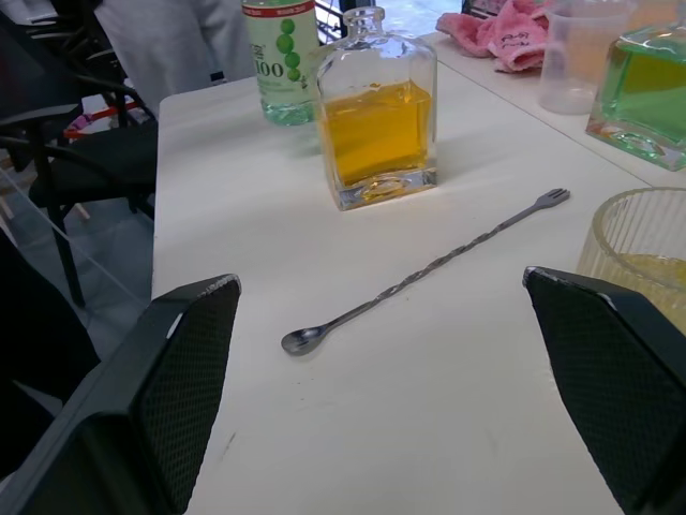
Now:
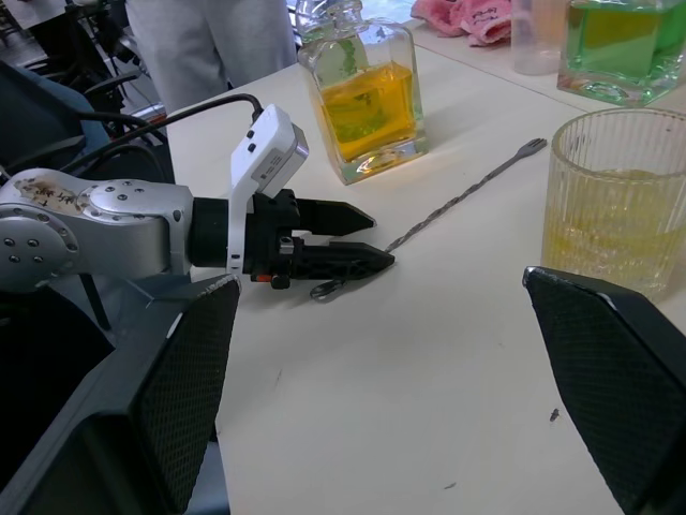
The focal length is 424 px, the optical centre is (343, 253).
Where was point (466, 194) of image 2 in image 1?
[474, 244]
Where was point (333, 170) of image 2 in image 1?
[330, 191]
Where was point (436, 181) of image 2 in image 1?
[442, 222]
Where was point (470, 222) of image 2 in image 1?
[474, 278]
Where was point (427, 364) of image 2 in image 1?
[406, 456]
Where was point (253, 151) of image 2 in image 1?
moved
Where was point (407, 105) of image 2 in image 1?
[421, 132]
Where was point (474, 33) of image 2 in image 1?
[501, 58]
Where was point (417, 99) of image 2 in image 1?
[433, 127]
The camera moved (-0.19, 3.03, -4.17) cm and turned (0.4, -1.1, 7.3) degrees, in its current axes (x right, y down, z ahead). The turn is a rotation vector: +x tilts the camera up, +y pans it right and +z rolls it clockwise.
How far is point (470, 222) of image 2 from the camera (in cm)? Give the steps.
Match in image 1: (474, 278)
Lens distortion: small
Without the rotation = (474, 278) rotated by (-0.4, 1.1, -7.3) degrees = (485, 264)
Shift in y = 264 - 222 = 42 px
Pixels from centre = 264 - 253 = 11 px
Depth = (focal length · move down - pixels from centre · move ahead) / shift = (424 · 3.03 - 11 · (-4.17)) / 42 = (1284.72 - (-45.87)) / 42 = 1330.59 / 42 = 31.7 cm
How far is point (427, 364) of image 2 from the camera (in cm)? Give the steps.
Match in image 1: (406, 456)
Lens distortion: small
Without the rotation = (406, 456) rotated by (-0.4, 1.1, -7.3) degrees = (440, 450)
Shift in y = 450 - 364 = 86 px
Pixels from centre = 450 - 253 = 197 px
Depth = (focal length · move down - pixels from centre · move ahead) / shift = (424 · 3.03 - 197 · (-4.17)) / 86 = (1284.72 - (-821.49)) / 86 = 2106.21 / 86 = 24.5 cm
